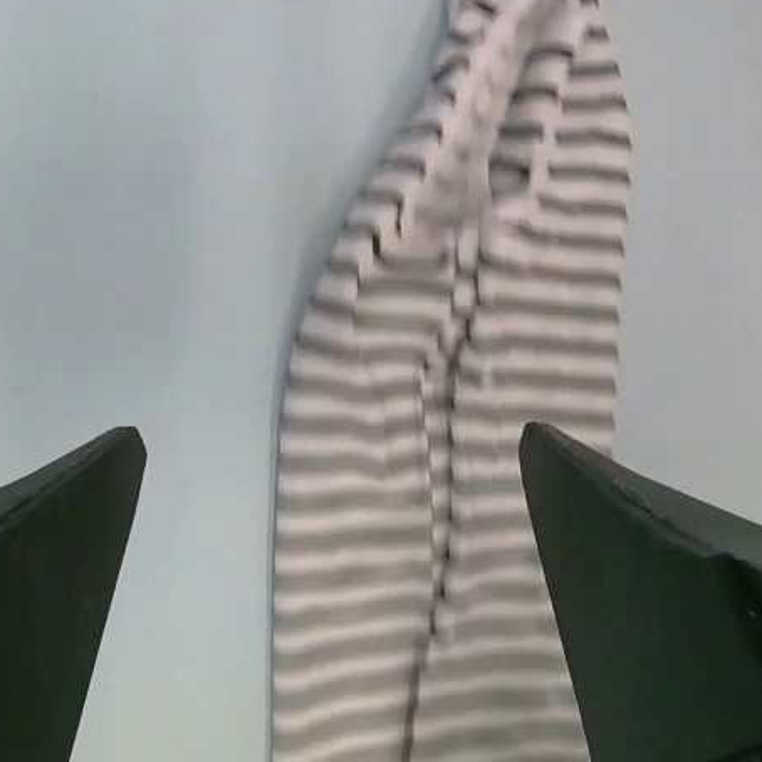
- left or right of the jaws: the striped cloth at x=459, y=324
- right
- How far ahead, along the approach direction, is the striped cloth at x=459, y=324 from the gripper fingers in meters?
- 0.127 m
